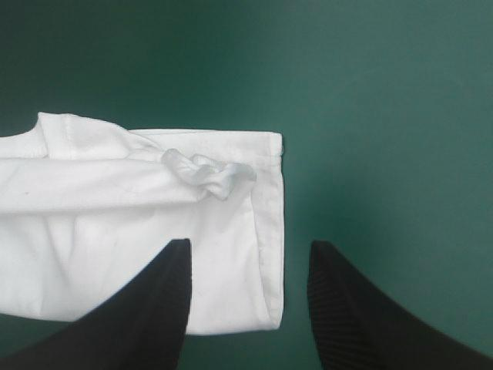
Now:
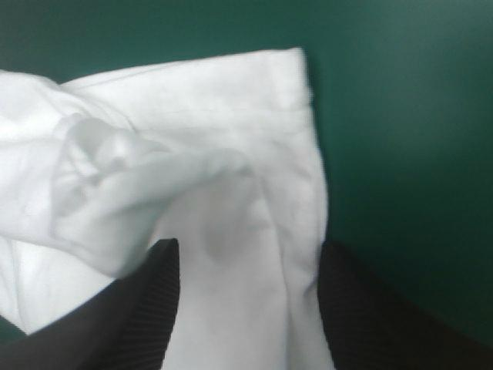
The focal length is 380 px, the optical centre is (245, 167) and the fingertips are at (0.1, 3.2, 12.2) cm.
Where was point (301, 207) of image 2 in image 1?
[272, 199]
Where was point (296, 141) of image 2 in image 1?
[275, 169]
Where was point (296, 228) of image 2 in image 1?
[268, 209]
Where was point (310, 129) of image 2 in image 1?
[280, 165]
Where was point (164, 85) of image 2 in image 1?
[207, 139]
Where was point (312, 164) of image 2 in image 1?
[279, 180]
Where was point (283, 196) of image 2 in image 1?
[261, 195]
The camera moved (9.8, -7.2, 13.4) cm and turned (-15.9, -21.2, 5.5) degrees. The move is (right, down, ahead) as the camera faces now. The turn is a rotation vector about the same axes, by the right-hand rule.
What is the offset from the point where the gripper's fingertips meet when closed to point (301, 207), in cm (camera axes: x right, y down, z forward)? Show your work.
In image 1: (272, 199)
Lens distortion: small
Corrected for the turn = (272, 199) rotated by (15.9, 21.2, -5.5) degrees = (425, 79)
Shift in y = 79 - 207 = -128 px
Pixels from centre = 79 - 167 = -88 px
Depth = (focal length * move down - pixels from centre * move ahead) / shift = (380 * (-7.2) - (-88) * 13.4) / (-128) = (-2736 - (-1179.2)) / (-128) = -1556.8 / (-128) = 12.2 cm
Right of the camera = (x - centre x) * depth / focal length = (301 - 245) * 12.2 / 380 = 1.8 cm
Down from the camera = (y - centre y) * depth / focal length = (207 - 167) * 12.2 / 380 = 1.3 cm
From the fingertips = (right, down, depth) - fingertips = (1.8, 1.3, 12.2) - (0.1, 3.2, 12.2) = (1.7, -1.9, 0.0) cm
Is that point where the fingertips would close? no
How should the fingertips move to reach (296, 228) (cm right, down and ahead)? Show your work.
In image 1: (268, 209)
Lens distortion: small
Corrected for the turn = (268, 209) rotated by (15.9, 21.2, -5.5) degrees = (420, 90)
Shift in y = 90 - 228 = -138 px
Pixels from centre = 90 - 167 = -77 px
Depth = (focal length * move down - pixels from centre * move ahead) / shift = (380 * (-7.2) - (-77) * 13.4) / (-138) = (-2736 - (-1031.8)) / (-138) = -1704.2 / (-138) = 12.3 cm
Right of the camera = (x - centre x) * depth / focal length = (296 - 245) * 12.3 / 380 = 1.7 cm
Down from the camera = (y - centre y) * depth / focal length = (228 - 167) * 12.3 / 380 = 2.0 cm
From the fingertips = (right, down, depth) - fingertips = (1.7, 2.0, 12.3) - (0.1, 3.2, 12.2) = (1.6, -1.2, 0.1) cm
Is that point where the fingertips would close? maybe
